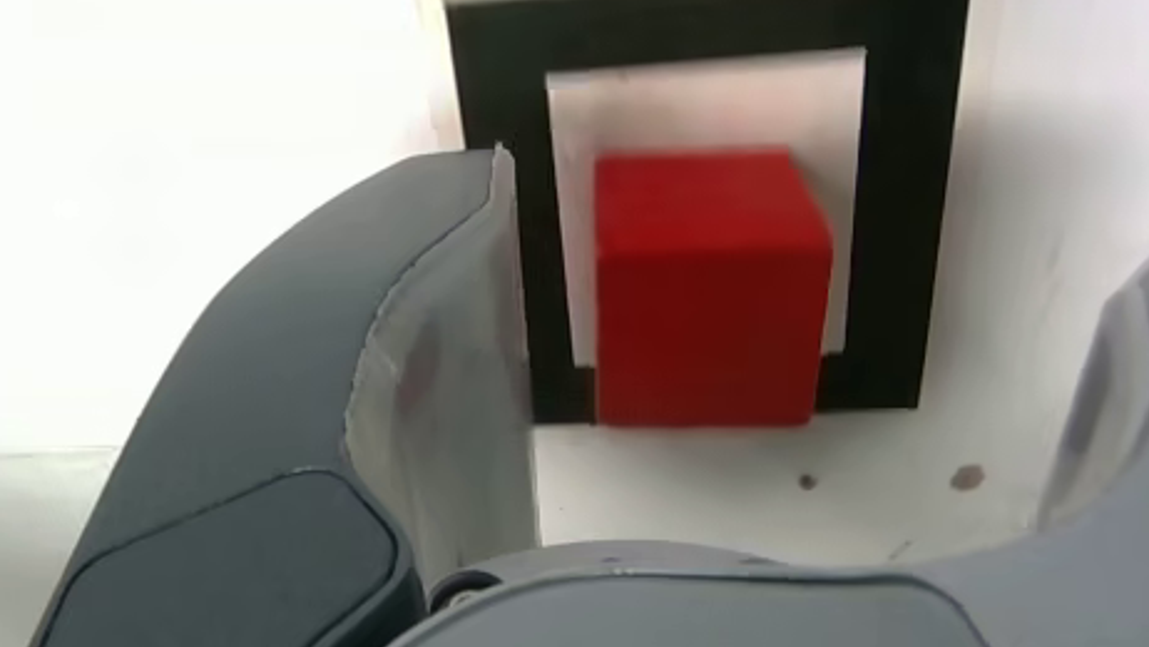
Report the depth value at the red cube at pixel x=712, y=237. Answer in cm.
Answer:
17.0 centimetres
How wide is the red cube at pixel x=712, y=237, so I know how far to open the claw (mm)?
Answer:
40 millimetres
